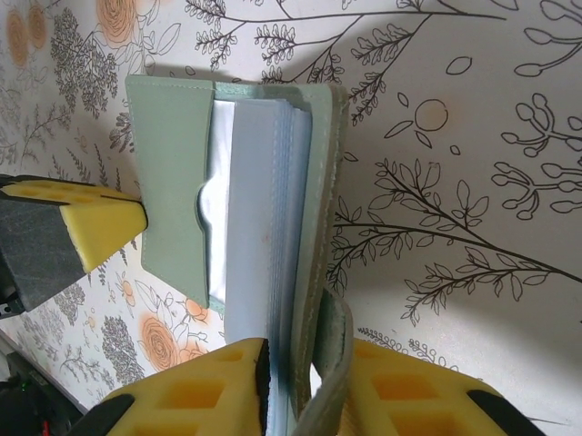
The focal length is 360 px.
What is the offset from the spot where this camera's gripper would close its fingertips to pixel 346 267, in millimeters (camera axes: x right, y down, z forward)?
(17, -18, 32)

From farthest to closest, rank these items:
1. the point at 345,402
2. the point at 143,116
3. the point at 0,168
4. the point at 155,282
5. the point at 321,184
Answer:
1. the point at 0,168
2. the point at 155,282
3. the point at 143,116
4. the point at 321,184
5. the point at 345,402

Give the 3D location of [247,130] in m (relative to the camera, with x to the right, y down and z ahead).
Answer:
(-0.016, -0.031, 0.124)

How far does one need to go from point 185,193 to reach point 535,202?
0.441 feet

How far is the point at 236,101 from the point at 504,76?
0.280 feet

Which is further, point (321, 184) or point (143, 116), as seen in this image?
point (143, 116)

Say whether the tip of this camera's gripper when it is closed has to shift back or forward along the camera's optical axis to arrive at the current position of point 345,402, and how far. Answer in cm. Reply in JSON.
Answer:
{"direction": "back", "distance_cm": 2.5}

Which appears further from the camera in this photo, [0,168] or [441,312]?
[0,168]

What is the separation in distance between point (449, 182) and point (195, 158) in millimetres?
104

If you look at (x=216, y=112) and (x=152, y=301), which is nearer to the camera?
(x=216, y=112)

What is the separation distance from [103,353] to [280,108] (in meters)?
0.267

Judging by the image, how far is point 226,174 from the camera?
14.4cm

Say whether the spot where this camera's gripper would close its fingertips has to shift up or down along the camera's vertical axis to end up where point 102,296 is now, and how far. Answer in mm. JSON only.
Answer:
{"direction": "down", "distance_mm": 22}

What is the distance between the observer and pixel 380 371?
70mm

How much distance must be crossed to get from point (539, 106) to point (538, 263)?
39mm

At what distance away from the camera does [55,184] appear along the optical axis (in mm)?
193

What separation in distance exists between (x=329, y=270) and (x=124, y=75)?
0.151 meters

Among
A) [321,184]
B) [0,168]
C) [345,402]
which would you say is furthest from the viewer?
[0,168]

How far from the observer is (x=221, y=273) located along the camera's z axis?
161mm

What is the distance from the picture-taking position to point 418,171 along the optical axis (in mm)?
103

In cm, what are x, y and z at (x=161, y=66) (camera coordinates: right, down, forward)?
(-6.2, -7.1, 16.6)

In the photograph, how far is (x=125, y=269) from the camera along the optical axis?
0.227m

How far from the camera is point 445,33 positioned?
0.303 ft

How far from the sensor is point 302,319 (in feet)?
0.340

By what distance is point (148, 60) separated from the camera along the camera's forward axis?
171 mm

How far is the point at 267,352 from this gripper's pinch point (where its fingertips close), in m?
0.009

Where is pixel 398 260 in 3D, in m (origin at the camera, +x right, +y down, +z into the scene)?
(0.033, 0.013, 0.112)
